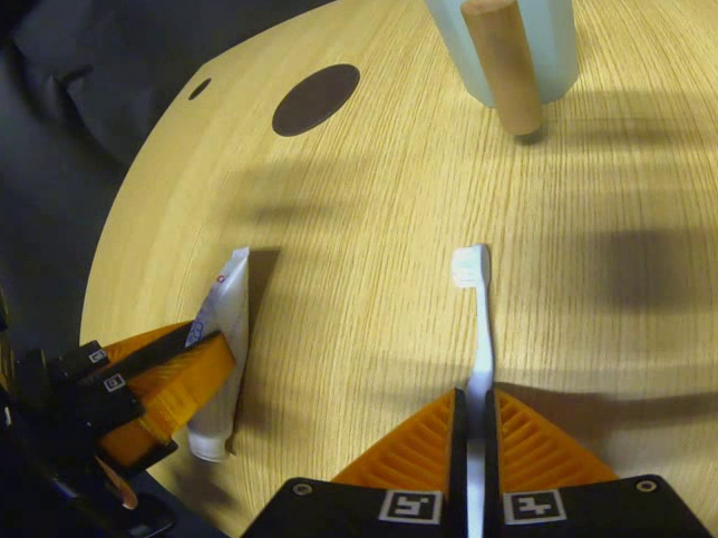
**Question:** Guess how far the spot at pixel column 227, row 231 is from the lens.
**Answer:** Roughly 29 cm.

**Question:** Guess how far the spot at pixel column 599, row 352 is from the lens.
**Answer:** Roughly 12 cm.

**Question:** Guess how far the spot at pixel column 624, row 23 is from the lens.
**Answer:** Roughly 16 cm.

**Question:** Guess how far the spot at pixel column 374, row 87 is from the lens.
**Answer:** Roughly 26 cm.

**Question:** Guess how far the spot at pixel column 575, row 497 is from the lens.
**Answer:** Roughly 6 cm.

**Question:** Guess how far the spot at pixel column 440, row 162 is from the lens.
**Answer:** Roughly 20 cm.

